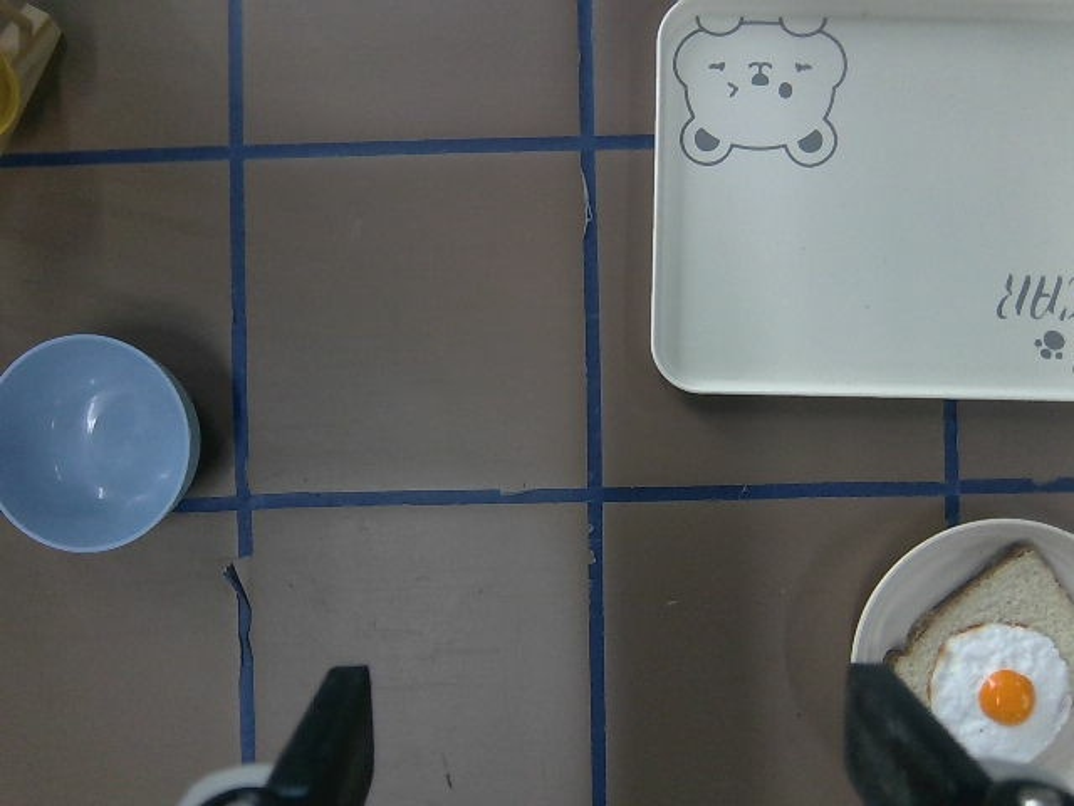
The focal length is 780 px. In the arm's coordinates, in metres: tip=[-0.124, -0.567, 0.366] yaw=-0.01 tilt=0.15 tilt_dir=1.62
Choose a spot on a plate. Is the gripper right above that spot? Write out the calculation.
Plate: at (863, 234)
Spot straight below the gripper: (570, 511)
Gap right in the image ~ 0.198 m
Gap up in the image ~ 0.183 m
Image right, in the arm's axes = (cos(yaw), sin(yaw)) = (cos(-0.01), sin(-0.01)) = (1.000, -0.010)
Image up, in the arm's axes = (-sin(yaw), cos(yaw)) = (0.010, 1.000)
Move = gap right * image right + gap up * image up = 0.198 * (1.000, -0.010) + 0.183 * (0.010, 1.000) = (0.200, 0.181) m
New position = tip + move = (-0.124, -0.567) + (0.200, 0.181) = (0.076, -0.386) m
Distance to move = sqrt(0.200**2 + 0.181**2) = 0.270 m
Lined up (within 0.02 m)? 0.270 >= 0.02, so no
